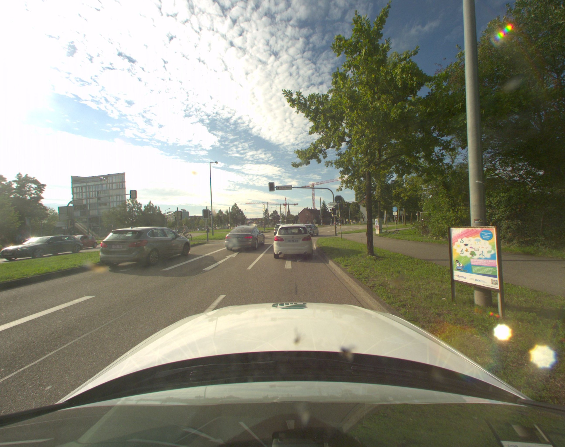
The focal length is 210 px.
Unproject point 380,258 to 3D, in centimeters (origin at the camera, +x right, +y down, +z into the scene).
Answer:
(332, 128, 748)

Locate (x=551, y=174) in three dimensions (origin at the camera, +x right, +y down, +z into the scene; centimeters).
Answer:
(880, -157, 701)

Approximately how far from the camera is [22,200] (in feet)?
157

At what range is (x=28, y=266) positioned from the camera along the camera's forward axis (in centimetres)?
784

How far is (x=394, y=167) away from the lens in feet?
28.8

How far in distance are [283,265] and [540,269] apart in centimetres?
693

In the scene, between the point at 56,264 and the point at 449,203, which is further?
the point at 449,203

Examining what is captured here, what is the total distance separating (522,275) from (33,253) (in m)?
23.9

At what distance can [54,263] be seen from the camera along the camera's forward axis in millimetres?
8520

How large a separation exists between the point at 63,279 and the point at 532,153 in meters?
15.6

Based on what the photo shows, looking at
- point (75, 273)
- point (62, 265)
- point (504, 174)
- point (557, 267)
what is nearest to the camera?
point (557, 267)

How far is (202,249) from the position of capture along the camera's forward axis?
46.6 ft

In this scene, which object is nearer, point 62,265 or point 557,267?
point 557,267

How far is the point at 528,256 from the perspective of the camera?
6407mm

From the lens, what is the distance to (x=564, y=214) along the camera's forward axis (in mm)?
6307

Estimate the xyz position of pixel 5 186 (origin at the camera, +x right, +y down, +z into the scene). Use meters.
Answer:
(-62.67, -7.82, 47.16)

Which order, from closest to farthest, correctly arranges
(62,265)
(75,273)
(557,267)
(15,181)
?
(557,267), (75,273), (62,265), (15,181)

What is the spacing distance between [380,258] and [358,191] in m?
26.6

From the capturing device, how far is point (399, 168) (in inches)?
333

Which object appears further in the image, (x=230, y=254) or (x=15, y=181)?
(x=15, y=181)

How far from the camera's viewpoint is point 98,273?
715cm

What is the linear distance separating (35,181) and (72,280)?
6901 cm

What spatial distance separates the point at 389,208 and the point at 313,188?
55.4 feet
